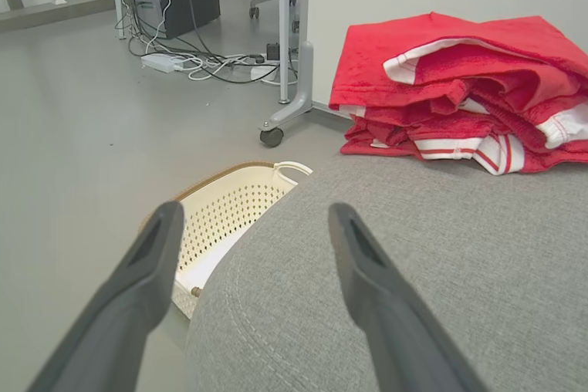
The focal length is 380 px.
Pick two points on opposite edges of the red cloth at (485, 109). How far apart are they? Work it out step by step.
Physical size ~ 12.1 cm
Edges: (484, 165), (489, 21)
Size in the image = sqrt((489 - 484)**2 + (165 - 21)**2) = 144 px
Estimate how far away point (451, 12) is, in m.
0.763
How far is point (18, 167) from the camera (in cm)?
108.1
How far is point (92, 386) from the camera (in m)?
0.059
